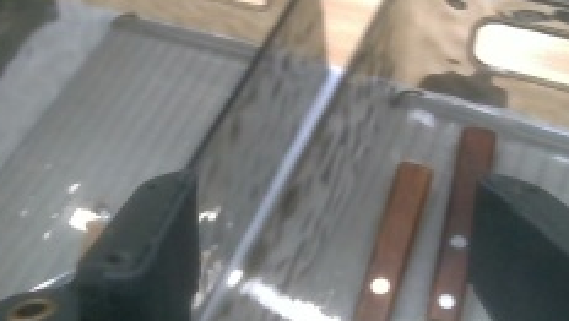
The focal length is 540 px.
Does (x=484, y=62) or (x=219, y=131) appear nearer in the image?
(x=219, y=131)

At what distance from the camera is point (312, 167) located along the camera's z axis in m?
0.20

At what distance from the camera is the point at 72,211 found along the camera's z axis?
276 millimetres

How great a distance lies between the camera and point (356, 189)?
0.26 m

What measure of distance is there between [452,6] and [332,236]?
0.12 metres

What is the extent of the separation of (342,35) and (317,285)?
0.15 meters

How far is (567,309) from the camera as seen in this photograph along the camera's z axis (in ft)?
0.23

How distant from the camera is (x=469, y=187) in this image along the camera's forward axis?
0.24 meters

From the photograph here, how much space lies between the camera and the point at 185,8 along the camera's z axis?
0.32m

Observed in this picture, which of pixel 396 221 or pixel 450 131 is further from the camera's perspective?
pixel 450 131

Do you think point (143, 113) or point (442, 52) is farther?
point (143, 113)

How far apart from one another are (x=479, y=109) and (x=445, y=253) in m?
0.09

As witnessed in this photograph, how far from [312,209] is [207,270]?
0.173 ft

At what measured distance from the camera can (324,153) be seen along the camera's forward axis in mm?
202

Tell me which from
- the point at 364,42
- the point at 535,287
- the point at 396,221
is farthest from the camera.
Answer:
the point at 396,221

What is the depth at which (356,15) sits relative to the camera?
321 millimetres

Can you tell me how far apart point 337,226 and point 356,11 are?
14.3 centimetres

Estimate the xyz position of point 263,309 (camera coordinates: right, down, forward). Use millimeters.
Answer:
(-8, 55, 196)

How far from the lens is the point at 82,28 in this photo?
0.33m

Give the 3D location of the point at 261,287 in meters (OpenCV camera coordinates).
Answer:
(-0.008, 0.045, 0.186)

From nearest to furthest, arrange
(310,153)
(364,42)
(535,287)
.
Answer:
1. (535,287)
2. (310,153)
3. (364,42)

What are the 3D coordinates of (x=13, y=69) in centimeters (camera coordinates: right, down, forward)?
(-14.7, -4.9, 29.0)

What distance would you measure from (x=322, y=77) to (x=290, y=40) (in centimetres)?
5.9
